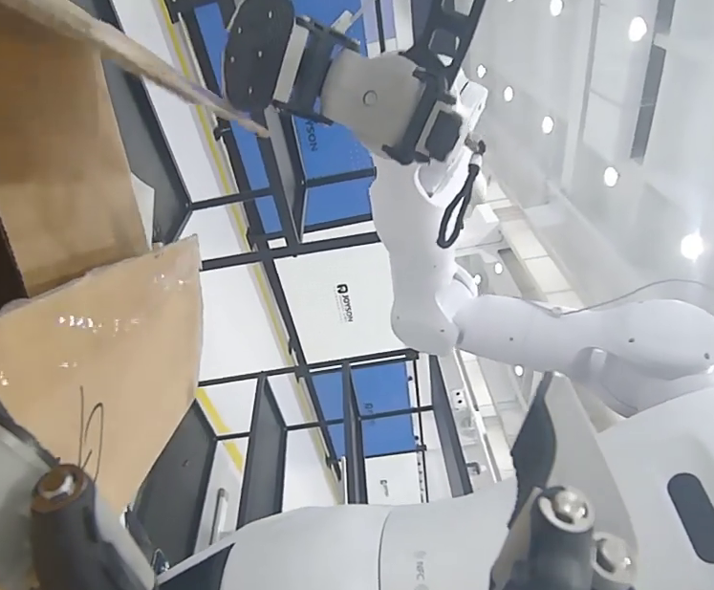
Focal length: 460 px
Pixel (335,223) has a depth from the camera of 3.42 metres.
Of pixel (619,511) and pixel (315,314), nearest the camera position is pixel (619,511).
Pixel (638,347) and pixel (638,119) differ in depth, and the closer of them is pixel (638,347).
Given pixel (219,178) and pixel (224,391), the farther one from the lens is pixel (219,178).
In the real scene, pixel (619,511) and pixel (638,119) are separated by 5.63 metres, point to point.
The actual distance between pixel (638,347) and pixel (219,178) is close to 2.80 metres.
